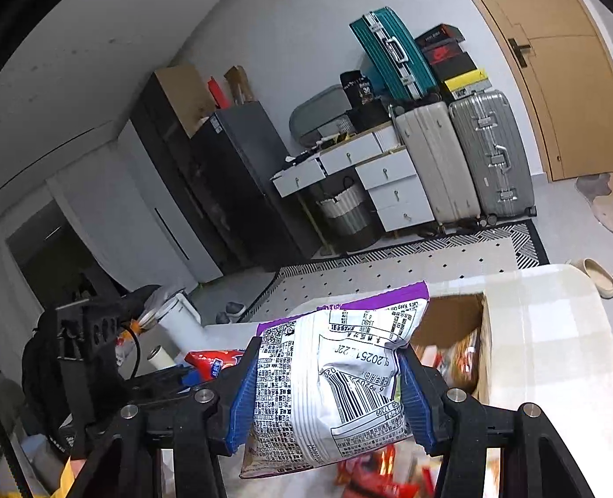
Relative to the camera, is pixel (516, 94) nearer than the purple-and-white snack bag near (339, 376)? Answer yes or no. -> No
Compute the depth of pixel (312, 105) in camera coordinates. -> 207 centimetres
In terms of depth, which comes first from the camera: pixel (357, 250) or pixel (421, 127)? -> Pixel (421, 127)
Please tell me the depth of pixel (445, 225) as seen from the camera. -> 162 centimetres
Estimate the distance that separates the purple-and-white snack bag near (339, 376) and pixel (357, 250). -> 205 centimetres
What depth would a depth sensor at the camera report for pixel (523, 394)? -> 22 centimetres
